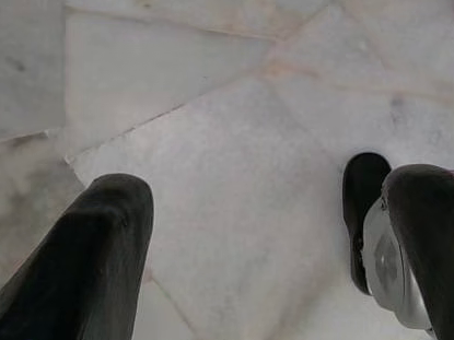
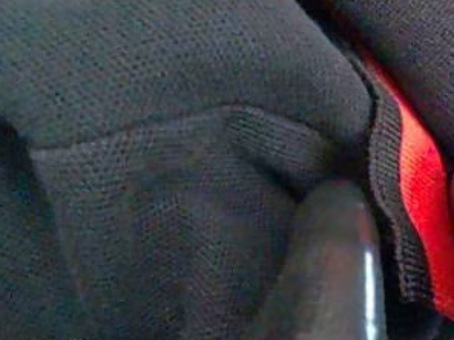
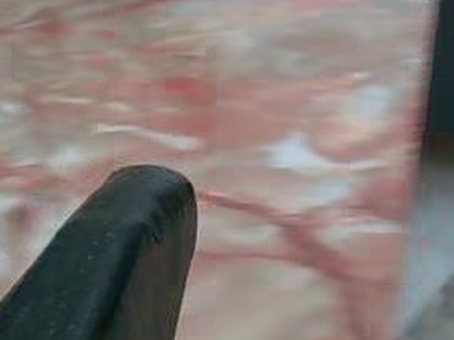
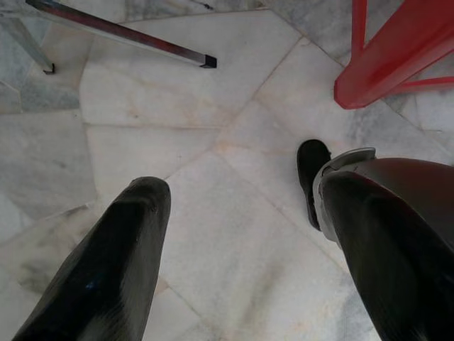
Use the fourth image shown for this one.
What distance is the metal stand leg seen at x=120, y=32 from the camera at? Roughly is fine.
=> Looking through the camera, the metal stand leg seen at x=120, y=32 is about 473 mm away.
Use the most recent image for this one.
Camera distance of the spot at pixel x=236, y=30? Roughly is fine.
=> From where the picture was taken, the spot at pixel x=236, y=30 is about 639 mm away.
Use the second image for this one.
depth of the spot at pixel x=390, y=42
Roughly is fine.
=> The photo places the spot at pixel x=390, y=42 at a depth of 99 mm.
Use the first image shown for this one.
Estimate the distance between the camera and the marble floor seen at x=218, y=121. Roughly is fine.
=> Looking through the camera, the marble floor seen at x=218, y=121 is about 661 mm away.
